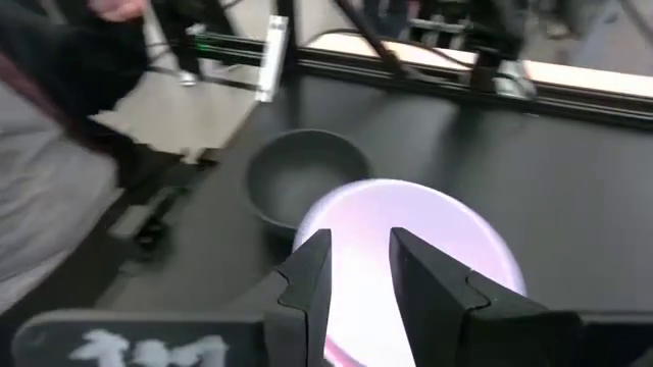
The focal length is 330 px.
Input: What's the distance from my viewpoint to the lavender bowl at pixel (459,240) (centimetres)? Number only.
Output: 25.4
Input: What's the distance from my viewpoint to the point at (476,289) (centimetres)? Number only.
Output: 6.5
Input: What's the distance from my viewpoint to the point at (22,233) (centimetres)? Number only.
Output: 57.2
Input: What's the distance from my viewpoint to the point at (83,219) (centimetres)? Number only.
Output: 66.8
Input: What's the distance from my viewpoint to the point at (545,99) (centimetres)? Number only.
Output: 56.7
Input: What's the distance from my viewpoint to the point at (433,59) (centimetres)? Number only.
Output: 65.8
